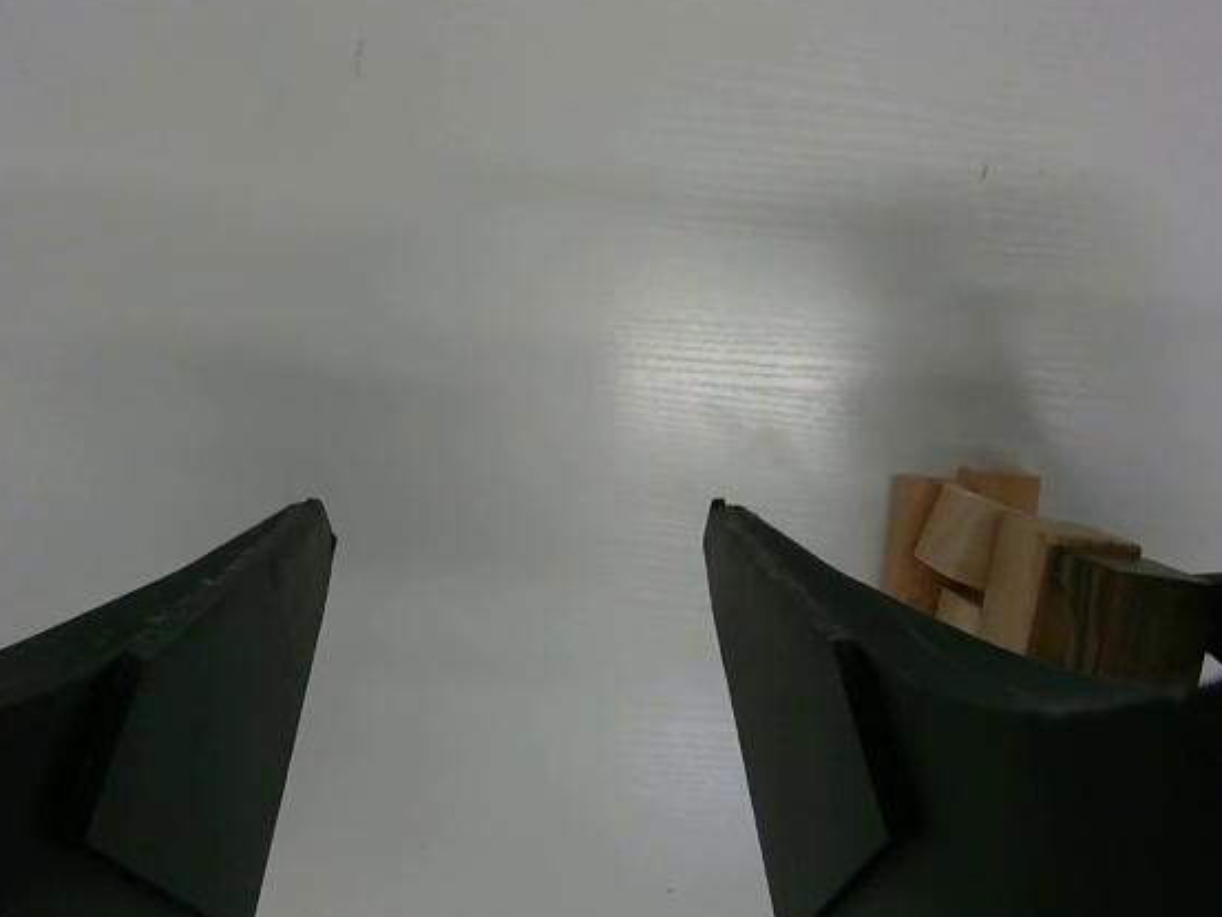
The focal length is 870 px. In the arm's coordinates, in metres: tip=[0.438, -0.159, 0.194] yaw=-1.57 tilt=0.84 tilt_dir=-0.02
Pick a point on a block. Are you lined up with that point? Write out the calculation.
Block: pixel (1114, 617)
Spot straight below the gripper: (523, 449)
Error right in the picture ≈ 0.163 m
Error up in the picture ≈ -0.042 m
Picture right, in the arm's axes = (cos(yaw), sin(yaw)) = (cos(-1.57), sin(-1.57)) = (0.001, -1.000)
Picture up, in the arm's axes = (-sin(yaw), cos(yaw)) = (1.000, 0.001)
Move = error right × picture right + error up × picture up = 0.163 × (0.001, -1.000) + (-0.042) × (1.000, 0.001) = (-0.042, -0.163) m
Target = tip + move = (0.438, -0.159) + (-0.042, -0.163) = (0.396, -0.322) m
Distance to move = √((-0.042)² + (-0.163)²) = 0.168 m
Lined up (within 0.02 m)? 0.168 ≥ 0.02, so no
